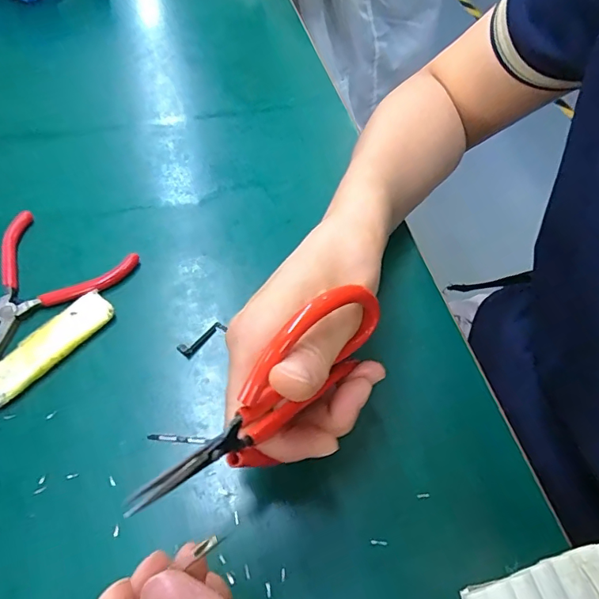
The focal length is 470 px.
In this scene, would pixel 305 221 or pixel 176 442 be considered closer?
pixel 176 442

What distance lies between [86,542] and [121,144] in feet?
0.99

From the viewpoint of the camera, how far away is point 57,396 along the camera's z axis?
0.27m

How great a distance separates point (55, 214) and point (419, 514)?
31.6 cm

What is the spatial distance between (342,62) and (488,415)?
695mm

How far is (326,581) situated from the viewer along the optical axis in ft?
0.76

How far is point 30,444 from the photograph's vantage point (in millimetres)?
253

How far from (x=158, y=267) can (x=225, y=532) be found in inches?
6.85

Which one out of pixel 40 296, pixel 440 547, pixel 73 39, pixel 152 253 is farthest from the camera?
pixel 73 39

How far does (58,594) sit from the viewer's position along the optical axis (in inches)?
8.65

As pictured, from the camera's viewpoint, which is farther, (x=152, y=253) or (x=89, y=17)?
(x=89, y=17)

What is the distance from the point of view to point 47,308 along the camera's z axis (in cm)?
29.4

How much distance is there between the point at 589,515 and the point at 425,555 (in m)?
0.12

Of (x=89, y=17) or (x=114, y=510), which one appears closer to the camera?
(x=114, y=510)

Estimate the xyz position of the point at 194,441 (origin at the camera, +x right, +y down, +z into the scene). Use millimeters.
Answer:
(-59, 78, 260)

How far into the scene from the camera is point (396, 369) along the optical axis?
27.3 cm

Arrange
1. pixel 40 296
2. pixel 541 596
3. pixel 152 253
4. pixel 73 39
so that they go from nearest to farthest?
pixel 541 596 → pixel 40 296 → pixel 152 253 → pixel 73 39

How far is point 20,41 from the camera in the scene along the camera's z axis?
0.51 metres

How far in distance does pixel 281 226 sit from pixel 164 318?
0.11 m

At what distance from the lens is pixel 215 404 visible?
0.893 feet

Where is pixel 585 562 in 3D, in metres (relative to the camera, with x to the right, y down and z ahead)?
(0.131, 0.121, 0.224)

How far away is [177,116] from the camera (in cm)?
41.8

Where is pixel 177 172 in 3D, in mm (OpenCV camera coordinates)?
(-101, -104, 376)
